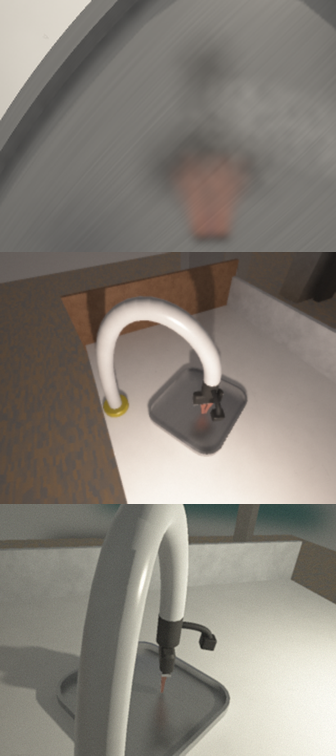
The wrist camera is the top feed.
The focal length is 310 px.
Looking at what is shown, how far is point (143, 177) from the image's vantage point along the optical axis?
0.422ft

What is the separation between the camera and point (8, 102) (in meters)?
0.134

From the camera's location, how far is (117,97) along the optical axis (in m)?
0.123

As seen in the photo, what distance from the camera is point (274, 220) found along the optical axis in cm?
12.5

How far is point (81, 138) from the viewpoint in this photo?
0.129 m

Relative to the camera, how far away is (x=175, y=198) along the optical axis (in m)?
0.129

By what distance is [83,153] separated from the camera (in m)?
0.130

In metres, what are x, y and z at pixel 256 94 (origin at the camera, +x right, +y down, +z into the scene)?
(0.035, -0.012, 0.116)

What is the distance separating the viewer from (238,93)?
0.117 meters

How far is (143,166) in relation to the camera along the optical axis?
0.128 metres

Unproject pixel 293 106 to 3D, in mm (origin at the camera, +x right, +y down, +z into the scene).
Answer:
(50, -8, 115)

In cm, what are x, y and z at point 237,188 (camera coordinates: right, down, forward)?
(2.9, 2.6, 12.4)
